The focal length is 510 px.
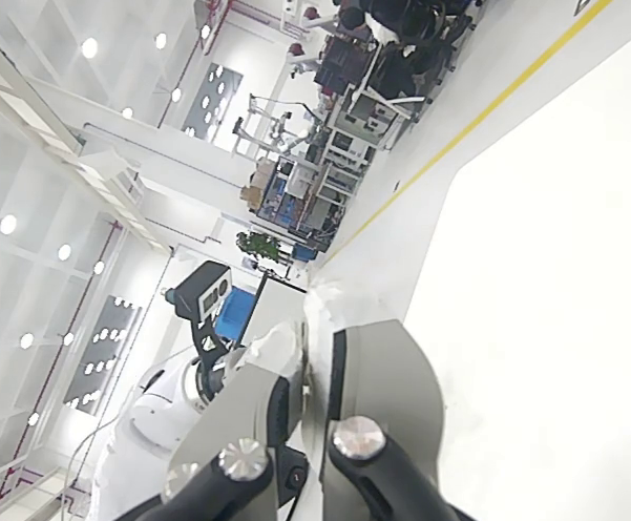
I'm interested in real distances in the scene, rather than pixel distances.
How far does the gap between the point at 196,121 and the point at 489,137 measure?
5037 millimetres

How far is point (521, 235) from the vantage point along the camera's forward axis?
0.497 m

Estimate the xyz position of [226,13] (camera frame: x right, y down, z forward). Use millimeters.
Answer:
(-1203, -3460, 7370)

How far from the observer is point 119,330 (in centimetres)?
684.6

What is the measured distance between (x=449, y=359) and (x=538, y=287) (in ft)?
0.458

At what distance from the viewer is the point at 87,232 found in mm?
6589

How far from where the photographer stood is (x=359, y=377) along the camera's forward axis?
10.2 cm

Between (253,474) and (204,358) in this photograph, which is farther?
(204,358)

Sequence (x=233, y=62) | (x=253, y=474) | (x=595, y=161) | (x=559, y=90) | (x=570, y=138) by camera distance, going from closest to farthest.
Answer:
(x=253, y=474), (x=595, y=161), (x=570, y=138), (x=559, y=90), (x=233, y=62)

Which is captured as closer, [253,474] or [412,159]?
[253,474]

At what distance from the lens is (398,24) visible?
489.0cm

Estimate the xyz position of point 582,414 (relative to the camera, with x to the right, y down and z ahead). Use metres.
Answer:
(0.167, 0.095, 0.311)

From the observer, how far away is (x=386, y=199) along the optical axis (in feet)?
16.551

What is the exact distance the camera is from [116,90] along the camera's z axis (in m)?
5.961

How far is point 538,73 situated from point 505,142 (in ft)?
7.757

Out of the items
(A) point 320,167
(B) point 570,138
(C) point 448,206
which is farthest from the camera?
(A) point 320,167

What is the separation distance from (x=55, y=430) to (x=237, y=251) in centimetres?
357.9

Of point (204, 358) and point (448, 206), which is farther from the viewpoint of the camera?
point (448, 206)

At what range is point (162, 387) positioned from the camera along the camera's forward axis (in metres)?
0.570

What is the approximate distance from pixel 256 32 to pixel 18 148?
390.5 cm

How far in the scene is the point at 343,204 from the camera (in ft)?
22.539

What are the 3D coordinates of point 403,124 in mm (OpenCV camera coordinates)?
(1033, -1510, 5954)

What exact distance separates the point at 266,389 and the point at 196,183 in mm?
5957
